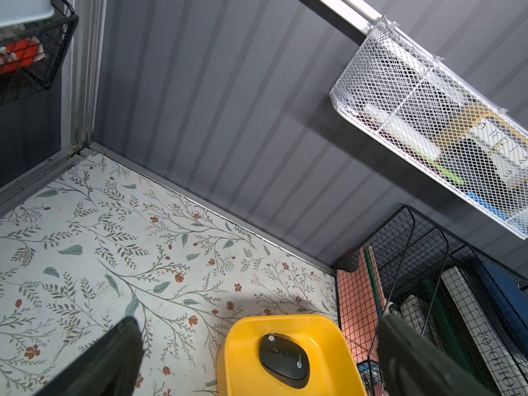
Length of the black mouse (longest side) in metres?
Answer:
0.091
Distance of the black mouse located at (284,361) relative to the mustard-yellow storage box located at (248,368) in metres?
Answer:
0.061
